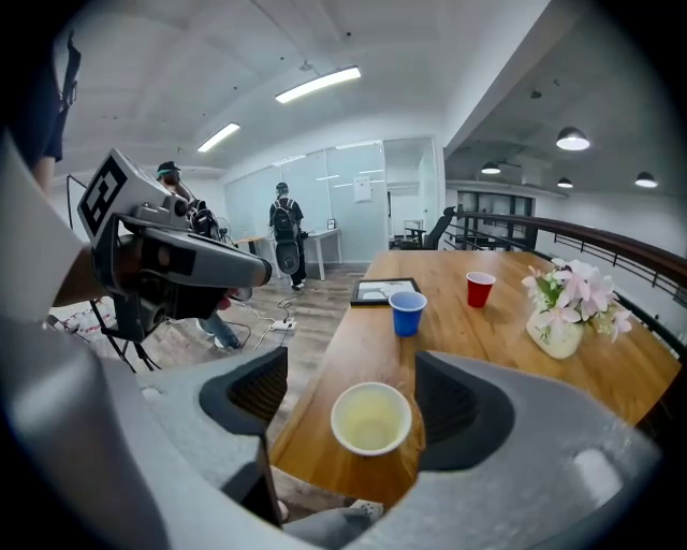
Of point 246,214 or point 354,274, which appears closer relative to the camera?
point 354,274

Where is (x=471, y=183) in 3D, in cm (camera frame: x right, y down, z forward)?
(403.3, -283.5, 411.5)

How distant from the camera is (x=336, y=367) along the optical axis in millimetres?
263

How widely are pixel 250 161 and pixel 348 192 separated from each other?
2.759 m

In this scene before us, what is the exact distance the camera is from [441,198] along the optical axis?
2600 mm

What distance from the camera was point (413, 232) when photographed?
278.6 centimetres

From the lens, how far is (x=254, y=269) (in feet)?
0.396

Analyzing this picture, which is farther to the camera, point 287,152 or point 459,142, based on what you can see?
point 287,152

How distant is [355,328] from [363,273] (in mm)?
2523

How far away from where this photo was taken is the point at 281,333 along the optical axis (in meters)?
1.480

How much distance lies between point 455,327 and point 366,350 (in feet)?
0.683

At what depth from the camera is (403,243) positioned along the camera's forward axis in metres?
2.693

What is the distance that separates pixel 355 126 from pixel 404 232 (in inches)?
135.83

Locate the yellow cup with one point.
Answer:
(370,418)

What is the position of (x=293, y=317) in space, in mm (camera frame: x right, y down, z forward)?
(-608, 531, 1745)

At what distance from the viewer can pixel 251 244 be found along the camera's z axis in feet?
11.756

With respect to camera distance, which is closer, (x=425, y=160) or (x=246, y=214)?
(x=425, y=160)

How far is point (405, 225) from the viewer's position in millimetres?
4962
